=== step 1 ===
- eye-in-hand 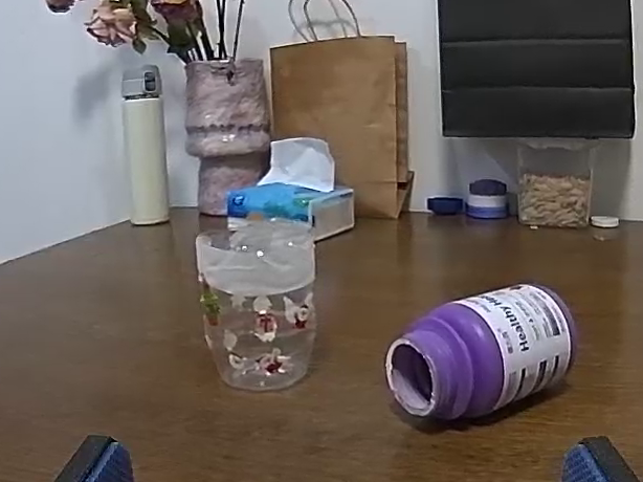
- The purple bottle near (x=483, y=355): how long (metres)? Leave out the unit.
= 0.107
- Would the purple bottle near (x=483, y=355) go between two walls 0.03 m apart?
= No
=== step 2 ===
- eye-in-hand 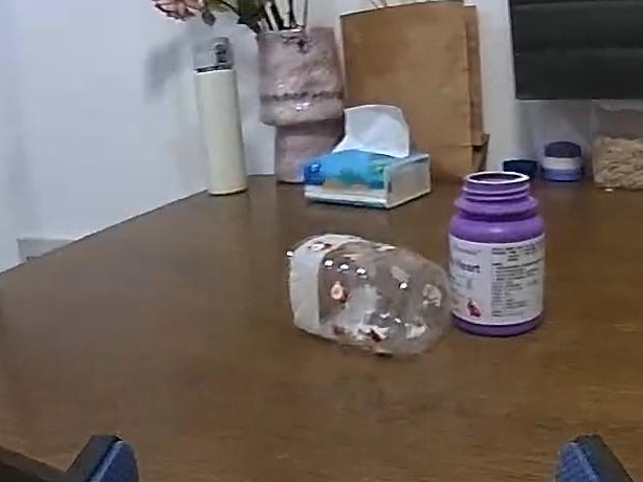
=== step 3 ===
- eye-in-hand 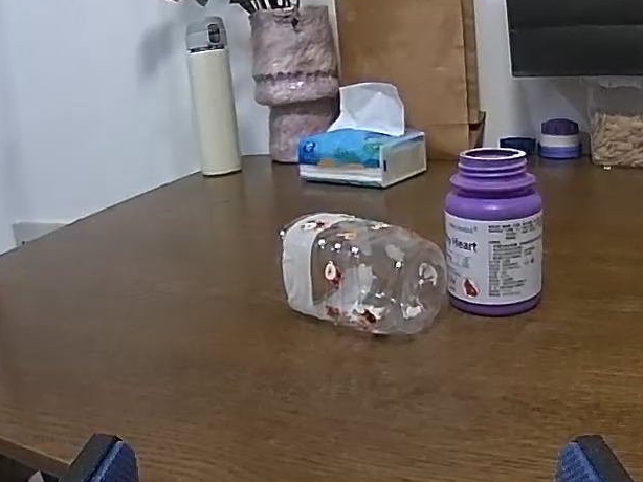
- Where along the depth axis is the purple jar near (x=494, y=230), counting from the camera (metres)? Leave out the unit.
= 0.377
